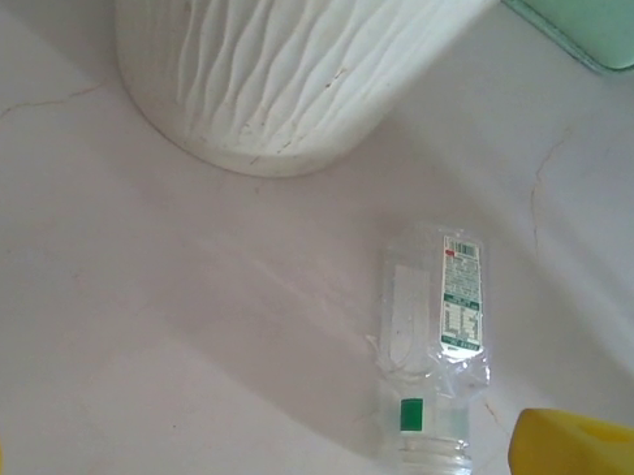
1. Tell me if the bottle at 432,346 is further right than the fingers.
yes
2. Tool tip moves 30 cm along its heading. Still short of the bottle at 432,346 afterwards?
no
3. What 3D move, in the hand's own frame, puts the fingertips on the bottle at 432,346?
right by 10.8 cm, down by 11.1 cm, forward by 17.8 cm
